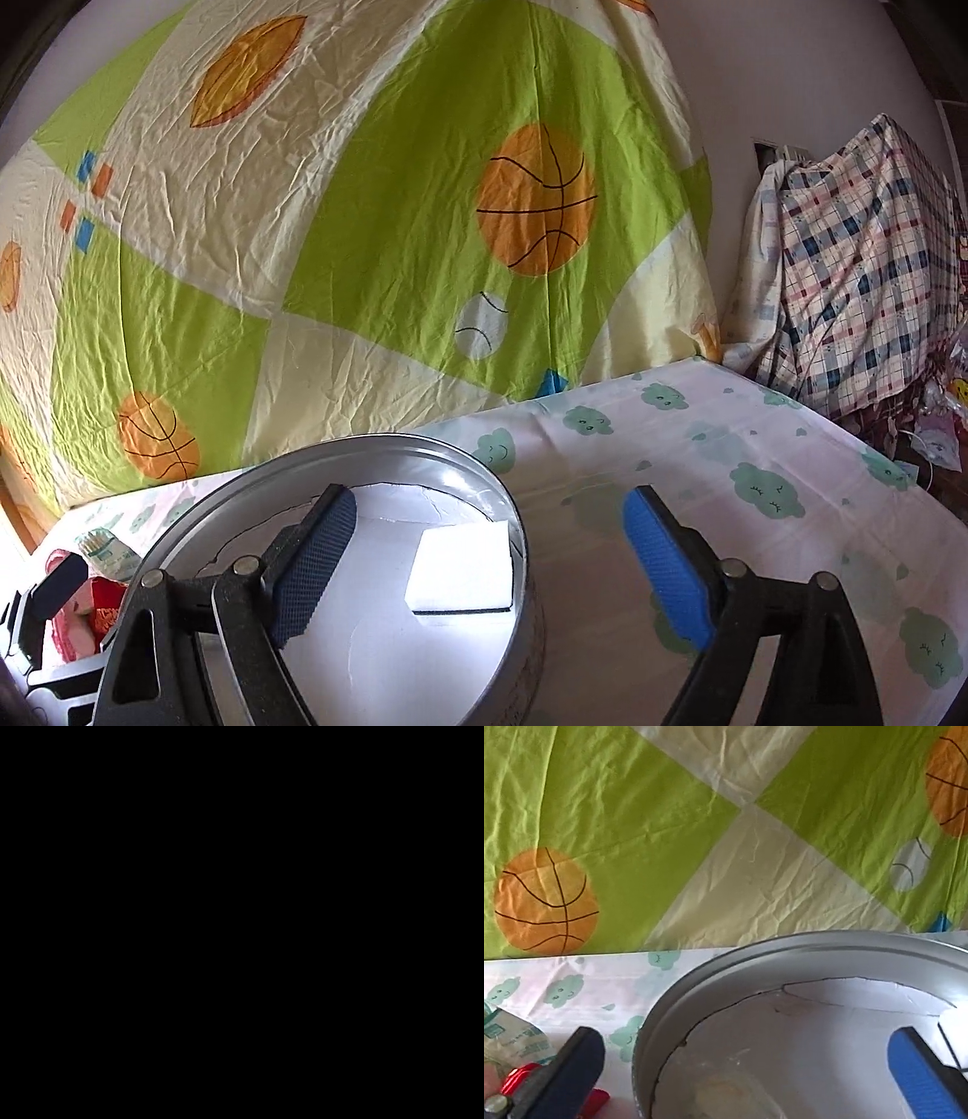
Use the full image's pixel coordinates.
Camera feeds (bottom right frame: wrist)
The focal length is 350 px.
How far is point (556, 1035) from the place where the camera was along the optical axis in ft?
0.909

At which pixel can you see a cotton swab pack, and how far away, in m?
(492, 1031), 0.202 m

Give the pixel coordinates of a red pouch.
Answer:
[591,1104]

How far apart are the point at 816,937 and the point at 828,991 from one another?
5.1 centimetres

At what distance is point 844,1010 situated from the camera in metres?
0.276

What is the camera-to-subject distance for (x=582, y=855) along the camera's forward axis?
352 mm

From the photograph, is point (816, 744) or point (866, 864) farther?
point (866, 864)

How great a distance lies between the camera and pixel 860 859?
0.395 m

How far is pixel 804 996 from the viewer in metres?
0.296

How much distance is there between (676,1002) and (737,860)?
0.680 ft

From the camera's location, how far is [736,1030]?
257 millimetres

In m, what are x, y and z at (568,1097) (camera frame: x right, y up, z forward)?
(-0.046, -0.050, 0.082)

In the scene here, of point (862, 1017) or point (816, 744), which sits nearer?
point (862, 1017)

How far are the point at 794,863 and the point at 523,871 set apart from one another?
0.322 m

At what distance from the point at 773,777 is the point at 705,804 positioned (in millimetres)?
79

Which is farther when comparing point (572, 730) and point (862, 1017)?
point (572, 730)

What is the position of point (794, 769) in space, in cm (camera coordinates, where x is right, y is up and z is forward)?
(7.2, 16.6, 33.9)

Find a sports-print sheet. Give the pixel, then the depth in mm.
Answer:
(643, 774), 322 mm

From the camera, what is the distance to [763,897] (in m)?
0.412

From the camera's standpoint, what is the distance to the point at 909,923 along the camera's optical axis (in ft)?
1.377

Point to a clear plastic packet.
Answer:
(735,1116)
